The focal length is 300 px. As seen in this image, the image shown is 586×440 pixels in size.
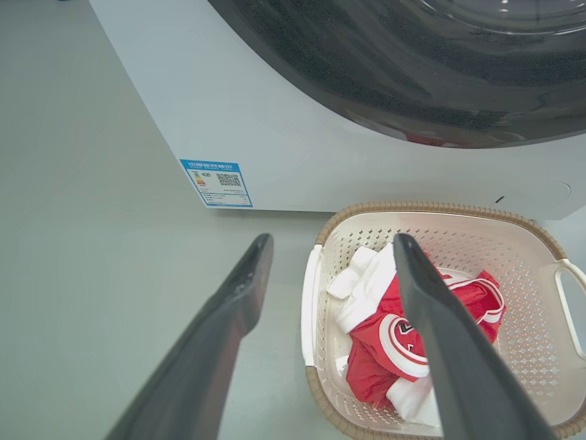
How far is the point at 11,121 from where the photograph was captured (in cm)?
59.8

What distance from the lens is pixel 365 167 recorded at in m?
0.350

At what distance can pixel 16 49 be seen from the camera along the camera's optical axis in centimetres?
70.3

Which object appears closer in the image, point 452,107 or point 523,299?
point 452,107

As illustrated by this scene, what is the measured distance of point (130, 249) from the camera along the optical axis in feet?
1.563

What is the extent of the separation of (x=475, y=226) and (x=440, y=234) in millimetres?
43

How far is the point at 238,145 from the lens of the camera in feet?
1.117

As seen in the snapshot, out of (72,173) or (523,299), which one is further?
(72,173)

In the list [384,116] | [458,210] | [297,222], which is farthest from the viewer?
[297,222]

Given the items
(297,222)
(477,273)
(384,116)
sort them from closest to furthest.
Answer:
(384,116), (477,273), (297,222)

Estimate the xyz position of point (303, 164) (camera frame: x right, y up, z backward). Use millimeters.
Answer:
(13, 65, -358)

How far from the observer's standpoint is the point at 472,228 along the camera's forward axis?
343mm

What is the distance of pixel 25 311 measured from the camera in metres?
0.430

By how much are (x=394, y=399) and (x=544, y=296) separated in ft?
0.707

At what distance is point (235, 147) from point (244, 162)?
1.02 inches

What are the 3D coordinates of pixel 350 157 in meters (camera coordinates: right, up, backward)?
(0.066, 0.071, -0.339)

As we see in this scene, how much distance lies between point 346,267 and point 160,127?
0.899ft

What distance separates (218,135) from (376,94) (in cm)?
17.3

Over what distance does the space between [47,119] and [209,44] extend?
1.739ft

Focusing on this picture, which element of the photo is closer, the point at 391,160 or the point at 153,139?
the point at 391,160

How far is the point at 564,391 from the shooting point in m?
0.256

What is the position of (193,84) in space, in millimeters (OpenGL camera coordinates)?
(-86, 119, -278)

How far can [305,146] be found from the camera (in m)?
0.331
